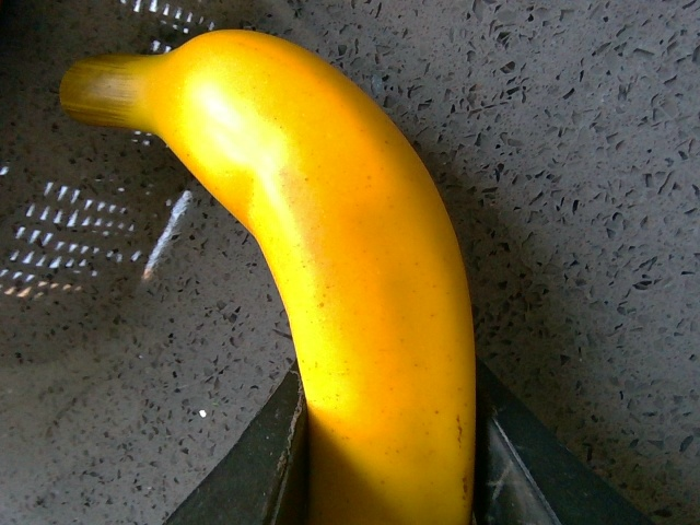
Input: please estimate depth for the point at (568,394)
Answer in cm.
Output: 10 cm
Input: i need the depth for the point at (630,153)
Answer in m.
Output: 0.10 m
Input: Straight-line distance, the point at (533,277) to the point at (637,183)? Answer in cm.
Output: 3 cm
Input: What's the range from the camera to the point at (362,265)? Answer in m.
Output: 0.07 m
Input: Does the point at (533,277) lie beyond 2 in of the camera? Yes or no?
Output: Yes
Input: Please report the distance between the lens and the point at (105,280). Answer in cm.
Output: 14 cm
